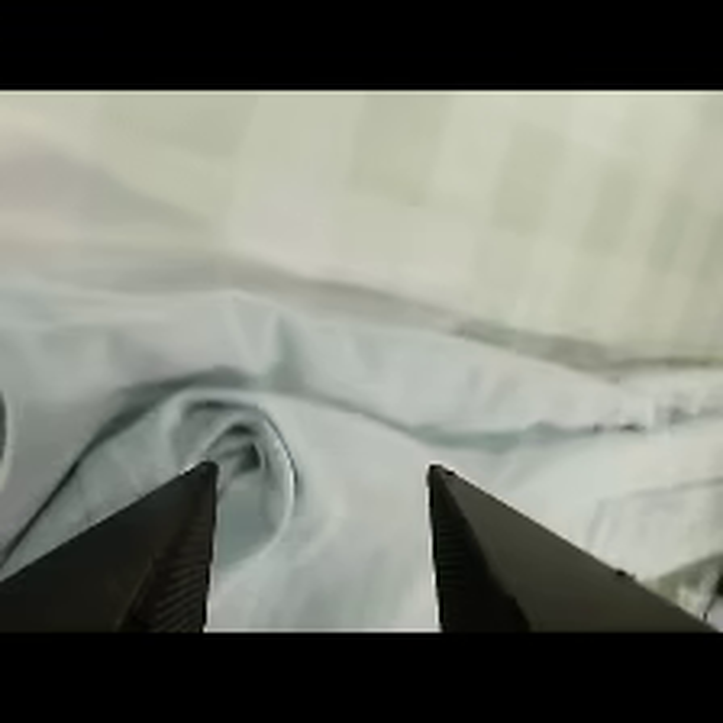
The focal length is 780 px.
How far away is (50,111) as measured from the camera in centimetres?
16.2

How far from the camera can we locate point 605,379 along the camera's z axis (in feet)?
1.345

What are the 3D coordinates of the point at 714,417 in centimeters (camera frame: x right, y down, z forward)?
(27.8, 3.2, 57.0)

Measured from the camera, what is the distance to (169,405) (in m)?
0.205

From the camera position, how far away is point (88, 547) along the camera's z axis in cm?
9.0

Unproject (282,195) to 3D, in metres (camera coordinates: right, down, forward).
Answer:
(-0.015, -0.049, 0.214)

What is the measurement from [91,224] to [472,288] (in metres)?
0.160

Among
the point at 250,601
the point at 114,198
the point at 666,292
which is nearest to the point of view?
the point at 114,198

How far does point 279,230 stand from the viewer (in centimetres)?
21.7

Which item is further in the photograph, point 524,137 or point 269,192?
point 524,137

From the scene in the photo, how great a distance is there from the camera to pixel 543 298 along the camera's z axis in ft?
1.102

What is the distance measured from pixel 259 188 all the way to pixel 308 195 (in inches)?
0.71

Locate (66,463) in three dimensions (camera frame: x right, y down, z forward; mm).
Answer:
(-66, 22, 190)

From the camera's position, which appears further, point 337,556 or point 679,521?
point 679,521

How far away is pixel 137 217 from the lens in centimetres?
18.4

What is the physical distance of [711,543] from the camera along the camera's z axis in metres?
0.680

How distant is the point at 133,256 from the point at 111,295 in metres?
0.011

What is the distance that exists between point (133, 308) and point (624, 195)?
0.259 m

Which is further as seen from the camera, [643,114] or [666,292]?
[666,292]

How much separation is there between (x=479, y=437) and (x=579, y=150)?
0.127 meters

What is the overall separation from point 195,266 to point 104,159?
0.037 meters

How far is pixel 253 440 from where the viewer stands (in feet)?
0.769

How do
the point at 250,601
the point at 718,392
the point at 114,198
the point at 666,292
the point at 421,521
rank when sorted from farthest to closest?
the point at 718,392, the point at 666,292, the point at 421,521, the point at 250,601, the point at 114,198
